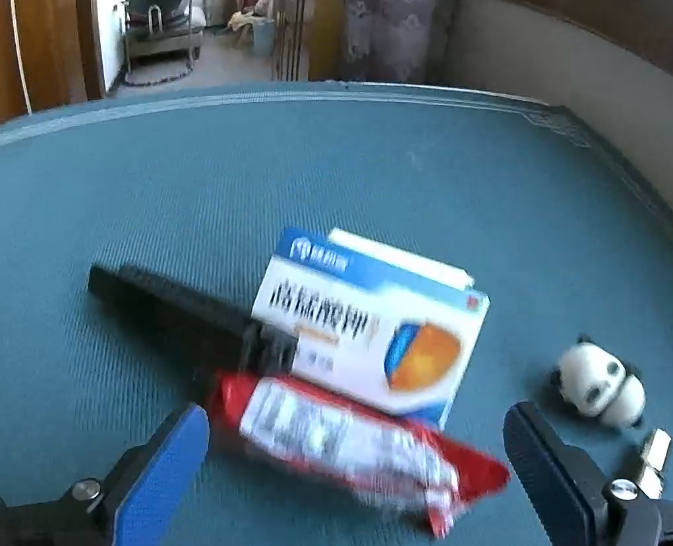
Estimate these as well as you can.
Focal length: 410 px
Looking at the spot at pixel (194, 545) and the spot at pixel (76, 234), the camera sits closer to the spot at pixel (194, 545).
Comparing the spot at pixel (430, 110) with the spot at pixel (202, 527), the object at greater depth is the spot at pixel (430, 110).
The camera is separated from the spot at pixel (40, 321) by 0.159 meters.
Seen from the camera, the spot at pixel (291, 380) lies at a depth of 0.136 meters.
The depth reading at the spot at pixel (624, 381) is 0.143 meters.
